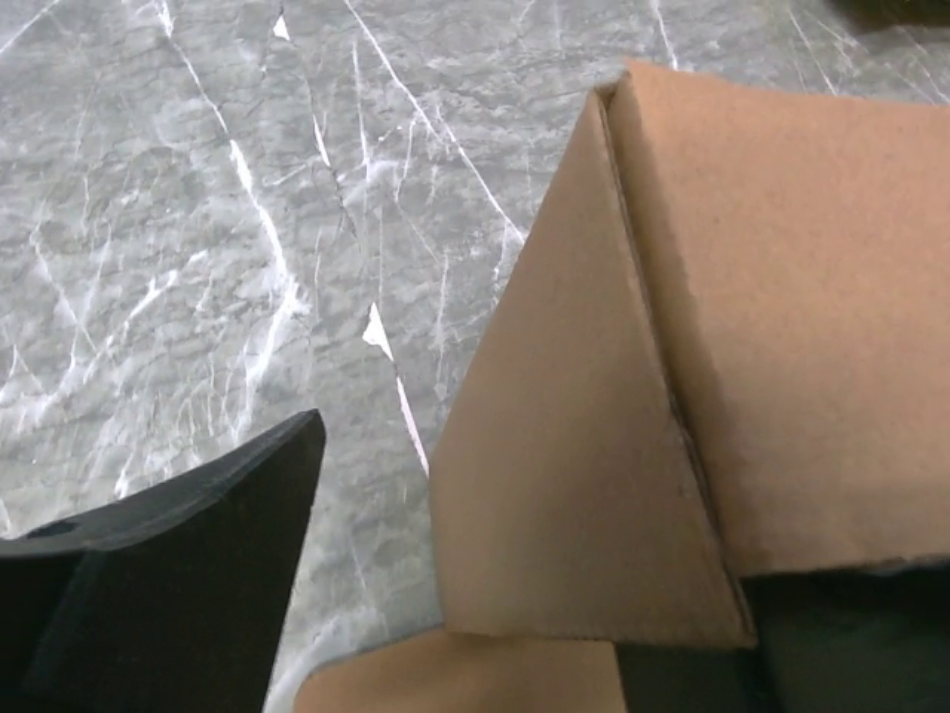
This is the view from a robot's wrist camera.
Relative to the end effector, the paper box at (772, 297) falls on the right.
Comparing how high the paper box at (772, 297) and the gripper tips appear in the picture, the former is higher.
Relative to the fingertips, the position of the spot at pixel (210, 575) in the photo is lower.
